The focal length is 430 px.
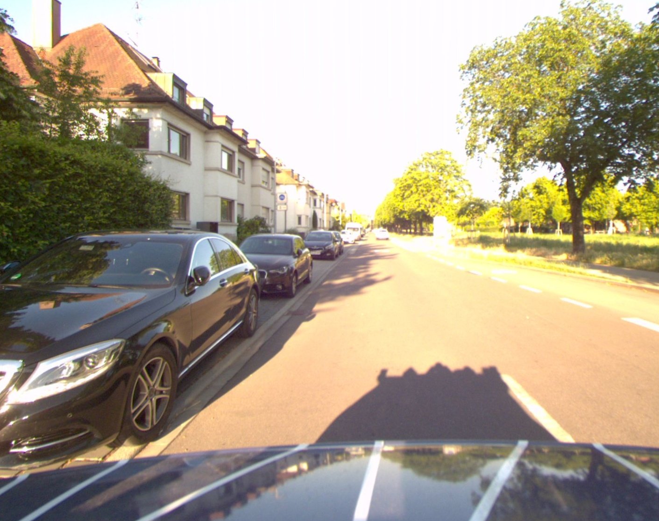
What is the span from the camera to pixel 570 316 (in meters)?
7.13

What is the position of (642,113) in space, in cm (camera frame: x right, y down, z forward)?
(1107, -513, 1338)

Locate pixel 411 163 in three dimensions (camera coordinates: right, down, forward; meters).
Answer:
(11.40, -13.02, 55.65)

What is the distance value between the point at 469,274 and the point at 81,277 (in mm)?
11821

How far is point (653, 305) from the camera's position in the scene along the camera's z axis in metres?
7.87

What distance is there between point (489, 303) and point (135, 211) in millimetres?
8745

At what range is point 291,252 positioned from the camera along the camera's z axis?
34.5 feet

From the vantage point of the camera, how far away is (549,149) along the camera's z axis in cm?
1623

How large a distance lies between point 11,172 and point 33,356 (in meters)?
6.01

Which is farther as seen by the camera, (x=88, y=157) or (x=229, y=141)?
(x=229, y=141)

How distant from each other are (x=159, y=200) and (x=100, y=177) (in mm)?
2543

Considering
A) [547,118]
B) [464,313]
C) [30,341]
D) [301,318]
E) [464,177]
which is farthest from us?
[464,177]

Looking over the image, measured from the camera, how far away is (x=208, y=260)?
16.8 ft

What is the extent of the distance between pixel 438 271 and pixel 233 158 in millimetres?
16457

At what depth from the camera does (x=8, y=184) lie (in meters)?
7.55

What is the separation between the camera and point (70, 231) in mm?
8949

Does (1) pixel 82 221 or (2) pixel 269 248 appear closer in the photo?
(1) pixel 82 221

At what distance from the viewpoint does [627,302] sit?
8.18 metres

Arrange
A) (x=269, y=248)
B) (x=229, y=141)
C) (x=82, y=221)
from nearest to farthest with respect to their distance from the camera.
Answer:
(x=82, y=221) < (x=269, y=248) < (x=229, y=141)

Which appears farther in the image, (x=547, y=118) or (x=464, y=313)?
(x=547, y=118)

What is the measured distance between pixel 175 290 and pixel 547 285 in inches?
398

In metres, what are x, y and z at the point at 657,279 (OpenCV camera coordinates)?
(8.87, 0.53, 10.53)

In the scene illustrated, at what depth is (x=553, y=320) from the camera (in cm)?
692
